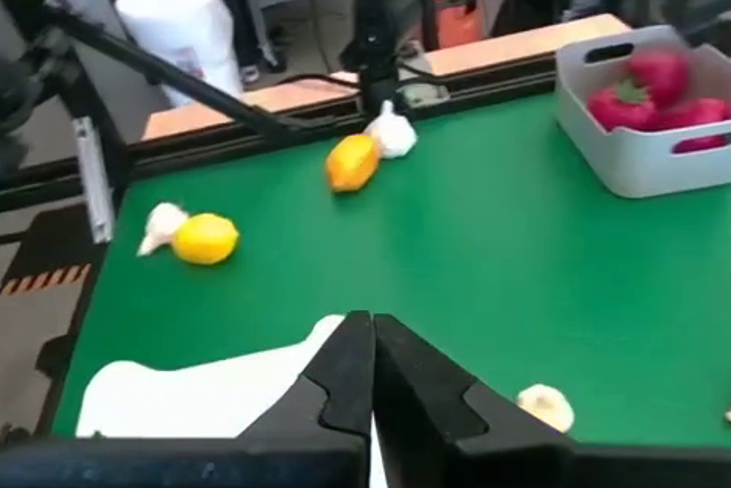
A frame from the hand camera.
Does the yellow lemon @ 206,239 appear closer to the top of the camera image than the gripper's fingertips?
Yes.

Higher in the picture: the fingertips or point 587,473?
The fingertips.

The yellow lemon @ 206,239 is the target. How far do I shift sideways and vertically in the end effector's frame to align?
13.5 cm to the left, 12.0 cm down.

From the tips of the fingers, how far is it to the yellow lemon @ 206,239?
42.6 cm.

